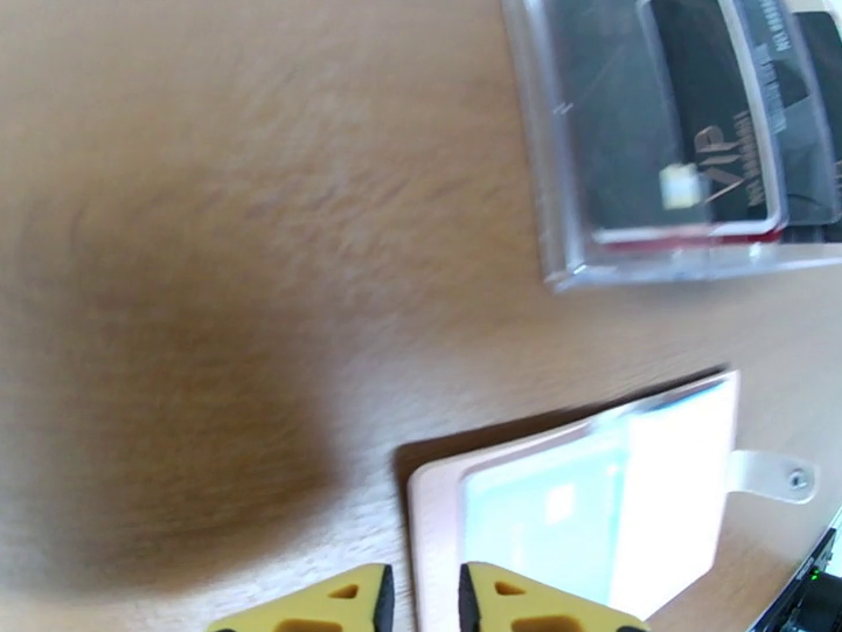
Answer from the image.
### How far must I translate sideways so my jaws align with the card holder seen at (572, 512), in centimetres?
right 4 cm

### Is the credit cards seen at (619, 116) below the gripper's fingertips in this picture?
no

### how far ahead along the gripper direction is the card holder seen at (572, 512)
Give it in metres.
~0.04 m

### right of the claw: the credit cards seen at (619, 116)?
yes

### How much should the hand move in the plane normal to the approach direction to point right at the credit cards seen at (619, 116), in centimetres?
right 5 cm / up 8 cm

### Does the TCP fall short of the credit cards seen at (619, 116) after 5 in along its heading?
no

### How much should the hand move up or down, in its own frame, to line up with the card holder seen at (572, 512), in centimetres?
down 3 cm

